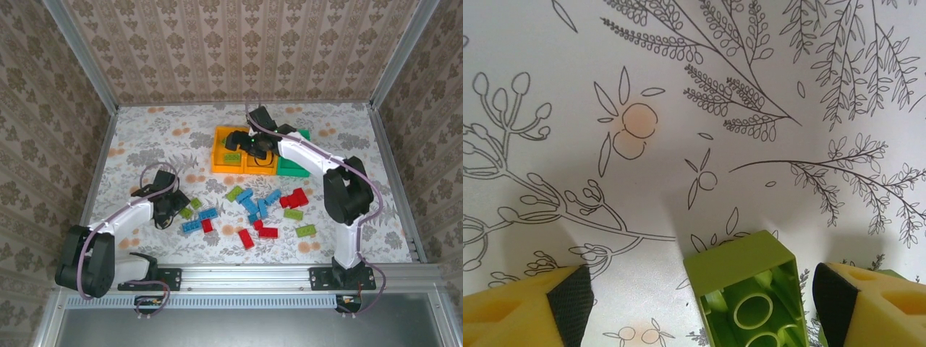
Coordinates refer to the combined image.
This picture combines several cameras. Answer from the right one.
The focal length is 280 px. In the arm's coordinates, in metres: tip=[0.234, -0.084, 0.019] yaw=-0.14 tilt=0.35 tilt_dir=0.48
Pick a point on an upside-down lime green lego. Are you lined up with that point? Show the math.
Upside-down lime green lego: pixel (749, 290)
Where the gripper would land: (702, 276)
Offset right in the picture: about 0.012 m
Offset up in the picture: about 0.000 m
Picture right, in the arm's axes = (cos(yaw), sin(yaw)) = (cos(-0.14), sin(-0.14)) = (0.990, -0.140)
Picture up, in the arm's axes = (-sin(yaw), cos(yaw)) = (0.140, 0.990)
Move = offset right * picture right + offset up * picture up = 0.012 * (0.990, -0.140) + 0.000 * (0.140, 0.990) = (0.012, -0.002) m
Target = tip + move = (0.234, -0.084) + (0.012, -0.002) = (0.246, -0.086) m
Length of the move = sqrt(0.012^2 + (-0.002)^2) = 0.012 m
Lined up (within 0.02 m)? 0.012 < 0.02, so yes
